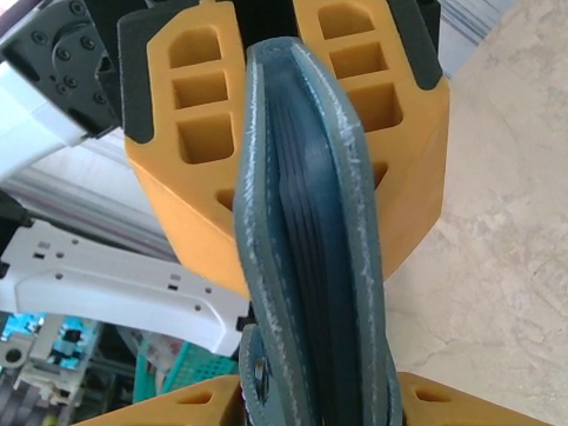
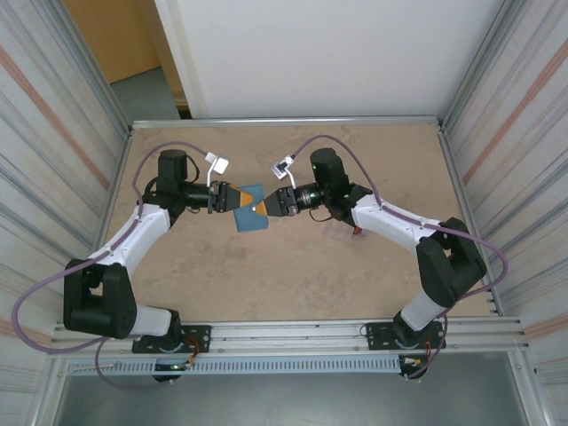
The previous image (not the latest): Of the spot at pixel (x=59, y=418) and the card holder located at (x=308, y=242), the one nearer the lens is the card holder located at (x=308, y=242).
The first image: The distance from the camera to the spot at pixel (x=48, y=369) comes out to 10.1 feet.
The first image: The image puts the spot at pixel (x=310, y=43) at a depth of 0.3 feet.
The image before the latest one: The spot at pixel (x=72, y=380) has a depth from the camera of 10.0 feet.
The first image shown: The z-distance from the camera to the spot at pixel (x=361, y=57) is 0.3 feet.
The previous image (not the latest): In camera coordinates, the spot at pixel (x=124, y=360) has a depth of 11.5 feet.
